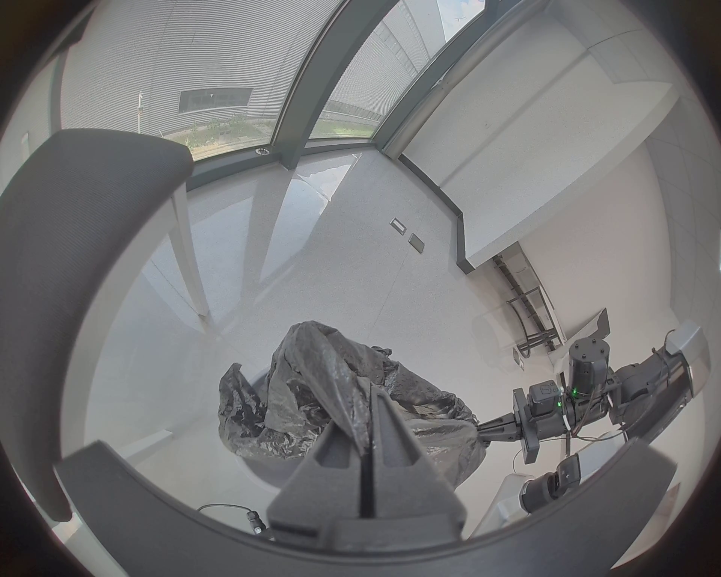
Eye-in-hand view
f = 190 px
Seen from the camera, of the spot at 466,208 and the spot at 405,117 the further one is the spot at 466,208.
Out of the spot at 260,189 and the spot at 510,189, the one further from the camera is the spot at 510,189.
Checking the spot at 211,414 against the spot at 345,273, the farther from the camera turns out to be the spot at 345,273.
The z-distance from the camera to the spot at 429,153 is 1.97 meters.
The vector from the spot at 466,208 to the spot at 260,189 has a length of 2.37 meters.
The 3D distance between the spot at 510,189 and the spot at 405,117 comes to 1.29 meters.
